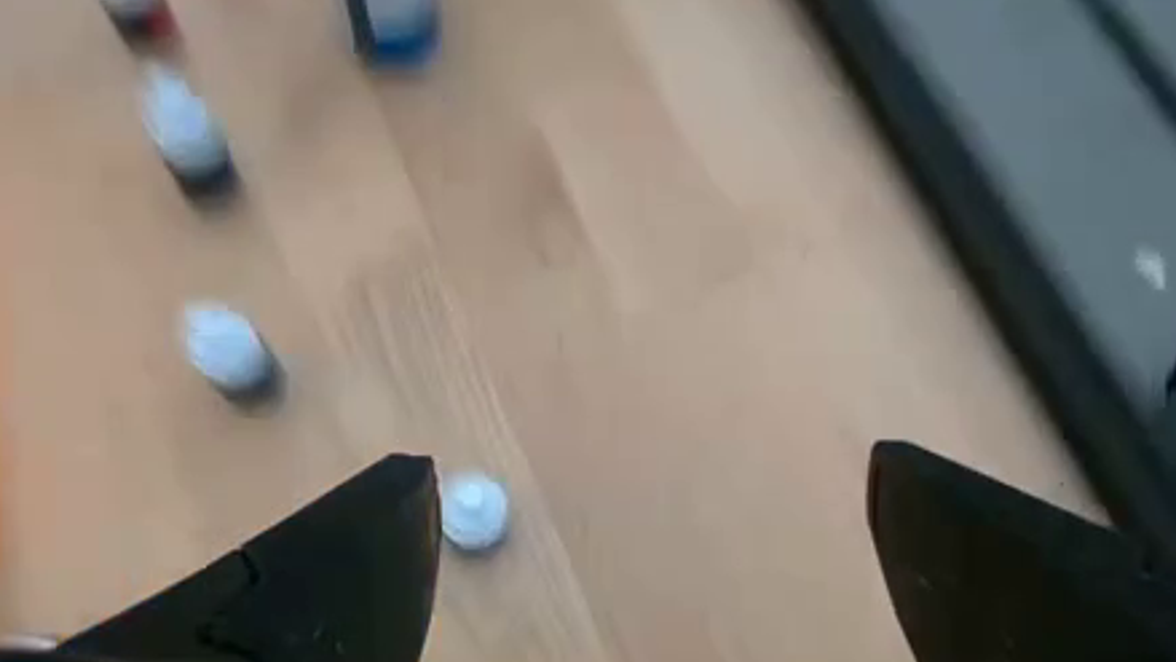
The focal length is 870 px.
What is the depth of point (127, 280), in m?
0.260
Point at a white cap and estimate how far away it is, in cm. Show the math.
Pixel: (472, 494)
Edge pixels: (475, 473), (475, 550)
Size in pixels = 550 - 473 = 77 px
True size ~ 2.1 cm
Depth = focal length * true size / size in pixels = 870 * 2.1 / 77 = 23.7 cm
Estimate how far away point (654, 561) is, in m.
0.244
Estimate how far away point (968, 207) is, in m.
0.280
